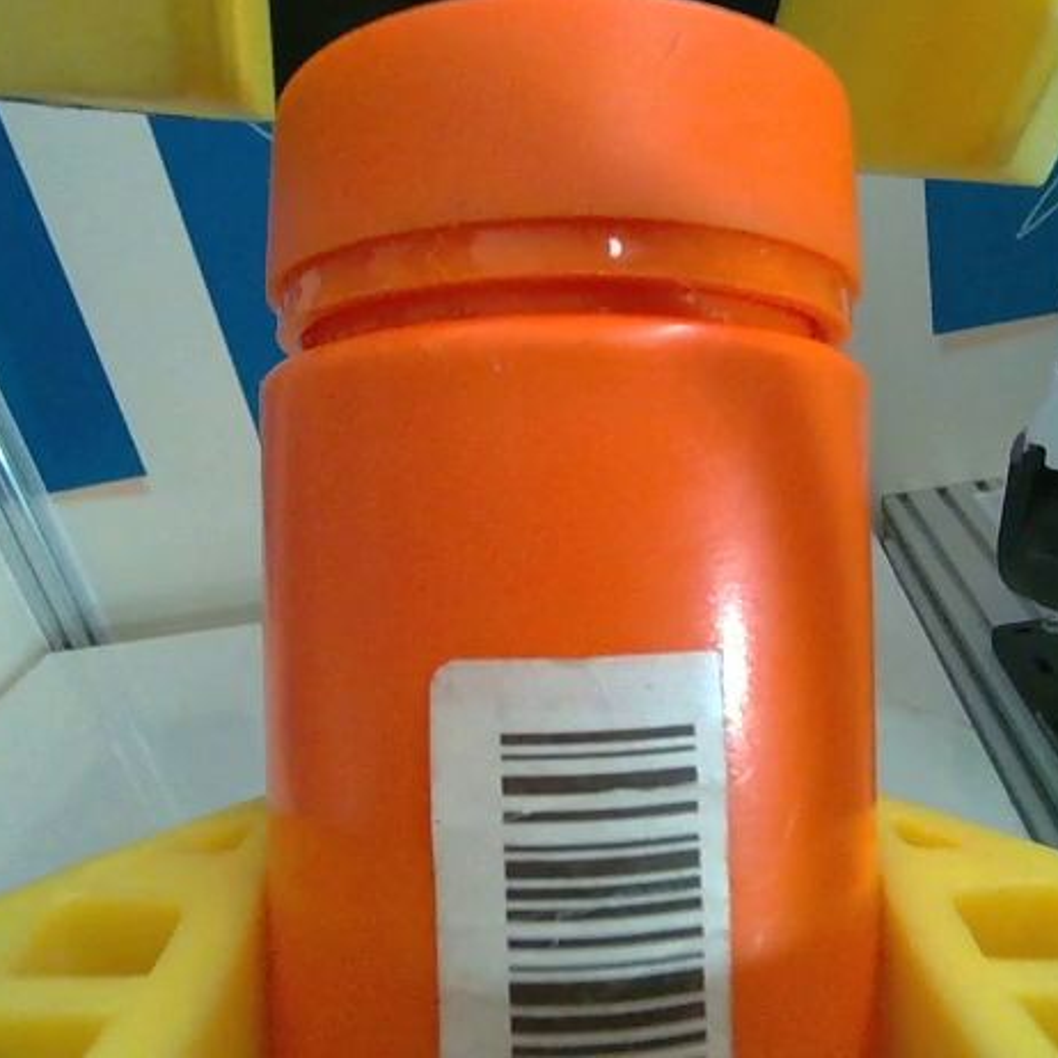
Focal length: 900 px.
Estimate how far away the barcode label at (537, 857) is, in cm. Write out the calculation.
Actual size ≈ 1.9 cm
Opposite edges: (434, 859), (727, 854)
Size in the image = √((727 - 434)² + (859 - 854)²) = 293 px
Depth = focal length · actual size / size in the image = 900 · 1.9 / 293 = 5.8 cm
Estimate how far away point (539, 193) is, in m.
0.06
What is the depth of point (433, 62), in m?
0.06
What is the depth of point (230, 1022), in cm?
6.0
